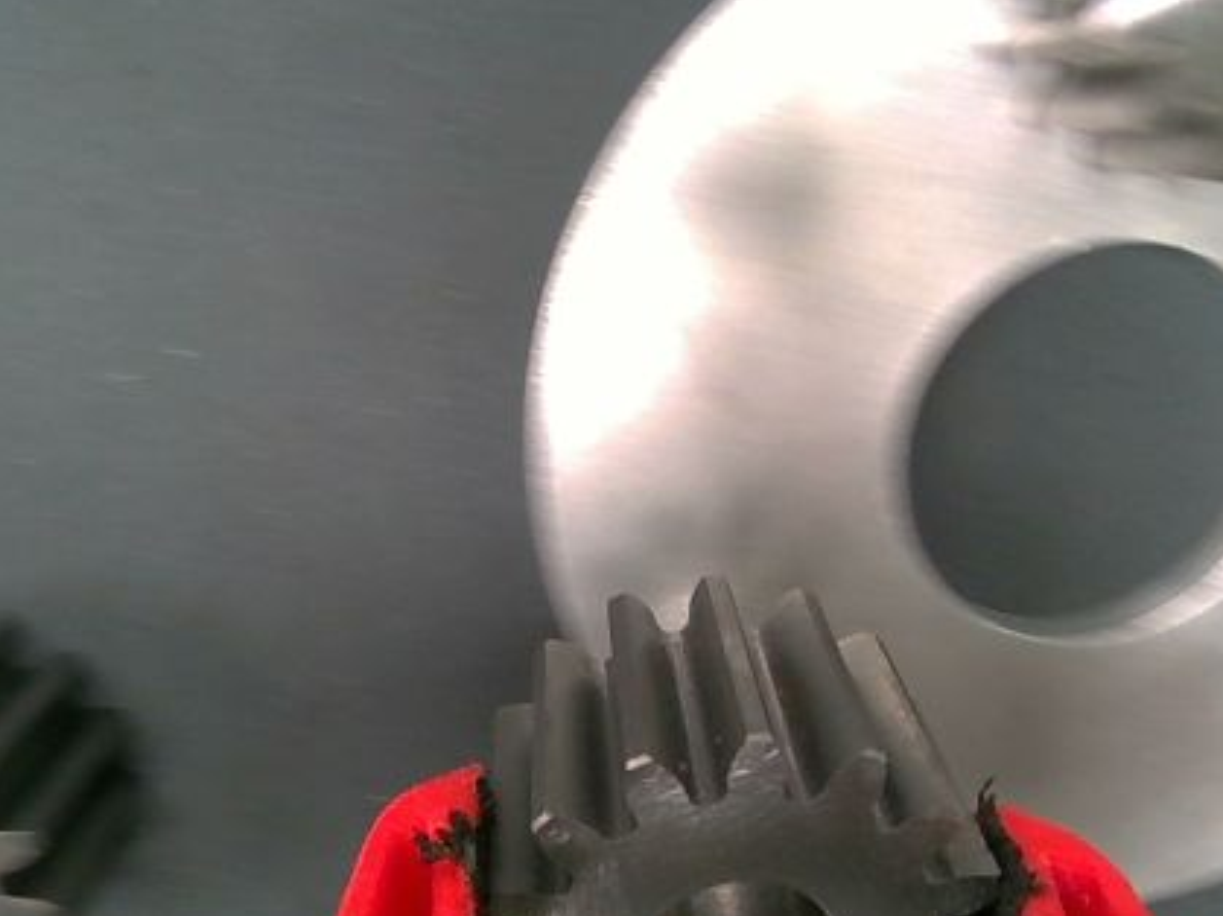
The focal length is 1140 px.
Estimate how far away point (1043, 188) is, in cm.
13.2
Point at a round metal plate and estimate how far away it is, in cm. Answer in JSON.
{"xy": [824, 185], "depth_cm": 13.0}
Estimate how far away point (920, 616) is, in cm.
15.0
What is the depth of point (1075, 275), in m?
0.141
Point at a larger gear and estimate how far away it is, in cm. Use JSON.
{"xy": [742, 850], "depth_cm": 8.3}
